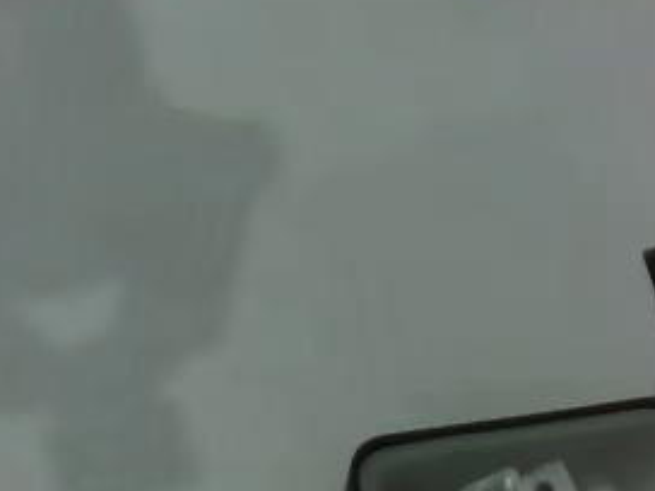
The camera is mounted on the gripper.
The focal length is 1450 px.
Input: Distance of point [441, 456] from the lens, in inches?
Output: 11.0
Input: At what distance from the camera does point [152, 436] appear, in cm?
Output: 27.9
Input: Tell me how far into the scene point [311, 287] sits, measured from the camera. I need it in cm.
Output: 30.2
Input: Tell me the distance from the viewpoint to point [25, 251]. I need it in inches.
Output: 11.8
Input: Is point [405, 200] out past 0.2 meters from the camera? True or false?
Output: true
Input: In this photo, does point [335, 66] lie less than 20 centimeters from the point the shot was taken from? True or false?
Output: false
